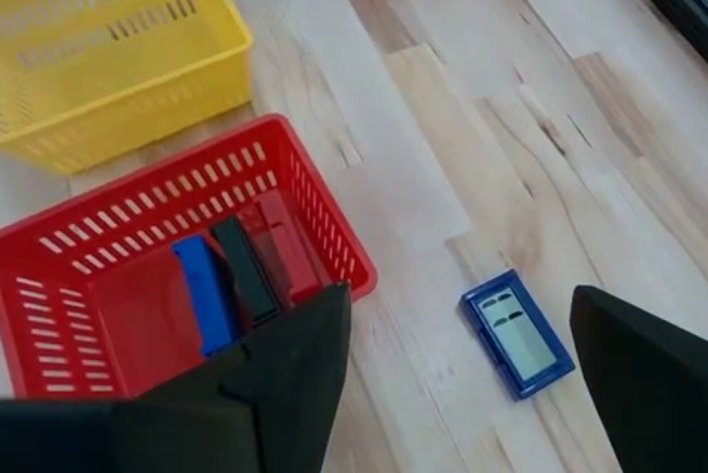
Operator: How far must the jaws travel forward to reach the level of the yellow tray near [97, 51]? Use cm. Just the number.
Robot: 25.7
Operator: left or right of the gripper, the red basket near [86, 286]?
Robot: left
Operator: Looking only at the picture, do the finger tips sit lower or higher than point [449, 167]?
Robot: lower
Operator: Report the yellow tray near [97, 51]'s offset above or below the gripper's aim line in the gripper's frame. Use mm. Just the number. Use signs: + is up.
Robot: 51
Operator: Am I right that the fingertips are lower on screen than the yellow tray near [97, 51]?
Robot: yes
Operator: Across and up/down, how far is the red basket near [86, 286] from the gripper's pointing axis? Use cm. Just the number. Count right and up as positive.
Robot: [-19.5, -7.1]
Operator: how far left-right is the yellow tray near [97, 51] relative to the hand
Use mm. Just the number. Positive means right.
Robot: -234
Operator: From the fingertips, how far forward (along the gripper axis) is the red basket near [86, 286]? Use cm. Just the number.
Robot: 14.1
